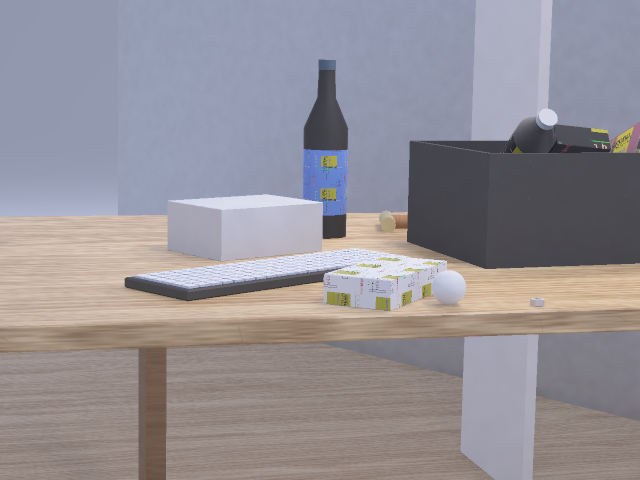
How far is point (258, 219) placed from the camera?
2.002m

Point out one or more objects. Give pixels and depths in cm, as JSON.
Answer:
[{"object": "box", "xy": [244, 227], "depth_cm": 198.6}, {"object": "keyboard", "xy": [248, 275], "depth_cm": 174.1}]

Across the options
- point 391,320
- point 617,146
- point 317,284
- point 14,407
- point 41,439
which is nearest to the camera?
point 391,320

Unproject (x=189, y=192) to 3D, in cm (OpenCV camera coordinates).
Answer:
(-63.8, -23.2, 646.2)

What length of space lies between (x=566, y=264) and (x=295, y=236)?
0.416 metres

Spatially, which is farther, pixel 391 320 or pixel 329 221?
pixel 329 221

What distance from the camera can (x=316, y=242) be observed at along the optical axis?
2.082 meters

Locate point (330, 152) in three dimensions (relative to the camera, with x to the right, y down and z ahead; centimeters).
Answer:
(1.8, -14.7, 222.3)

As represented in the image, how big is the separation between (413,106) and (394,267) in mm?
3701

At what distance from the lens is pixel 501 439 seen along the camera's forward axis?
3904 millimetres

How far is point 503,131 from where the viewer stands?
385.5 cm

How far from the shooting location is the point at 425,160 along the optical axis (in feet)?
7.026

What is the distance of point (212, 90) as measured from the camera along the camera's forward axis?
6271 millimetres

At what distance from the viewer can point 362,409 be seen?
474.9 centimetres

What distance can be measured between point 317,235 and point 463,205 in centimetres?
23.8

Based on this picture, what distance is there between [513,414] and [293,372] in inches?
63.92

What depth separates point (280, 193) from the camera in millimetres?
5972

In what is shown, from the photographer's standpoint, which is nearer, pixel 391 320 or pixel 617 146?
pixel 391 320
